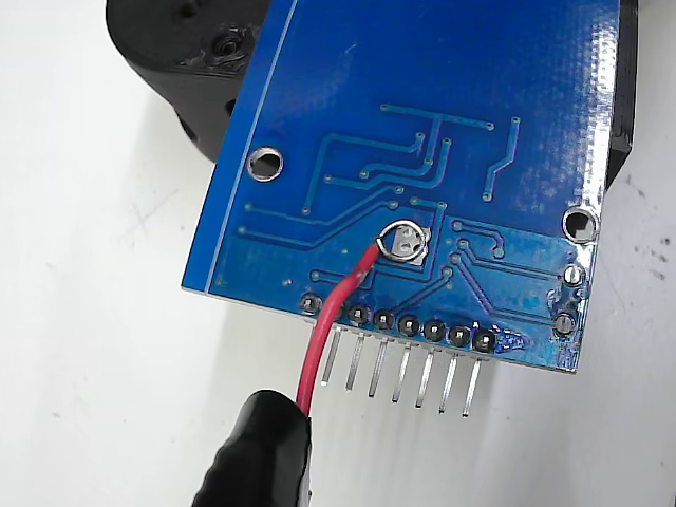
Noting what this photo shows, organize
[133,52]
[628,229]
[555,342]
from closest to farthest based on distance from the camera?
[555,342], [133,52], [628,229]

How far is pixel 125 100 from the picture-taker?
26.0cm

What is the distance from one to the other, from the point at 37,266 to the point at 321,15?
5.98 inches

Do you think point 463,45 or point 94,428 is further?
point 94,428

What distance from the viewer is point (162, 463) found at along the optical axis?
22.3 cm

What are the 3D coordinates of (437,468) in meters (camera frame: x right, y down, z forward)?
(0.024, 0.064, 0.211)

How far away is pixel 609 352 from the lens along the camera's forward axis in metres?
0.21

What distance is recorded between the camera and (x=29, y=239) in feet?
0.82

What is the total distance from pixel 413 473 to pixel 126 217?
132mm

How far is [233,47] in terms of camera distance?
172 mm

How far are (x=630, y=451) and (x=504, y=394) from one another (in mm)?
45

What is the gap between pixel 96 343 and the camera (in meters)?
0.24

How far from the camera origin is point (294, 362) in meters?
0.23

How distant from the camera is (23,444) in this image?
0.23m

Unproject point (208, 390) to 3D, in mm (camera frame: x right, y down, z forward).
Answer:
(-48, 43, 227)

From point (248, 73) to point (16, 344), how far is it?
0.15 m

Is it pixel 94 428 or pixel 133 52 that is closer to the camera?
pixel 133 52

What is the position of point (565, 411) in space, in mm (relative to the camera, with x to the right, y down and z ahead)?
(63, 47, 210)

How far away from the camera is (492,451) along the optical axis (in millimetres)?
210

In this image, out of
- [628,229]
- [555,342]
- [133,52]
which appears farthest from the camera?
[628,229]

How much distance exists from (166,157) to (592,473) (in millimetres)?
180

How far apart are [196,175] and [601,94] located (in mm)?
147

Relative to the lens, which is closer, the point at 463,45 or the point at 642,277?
the point at 463,45
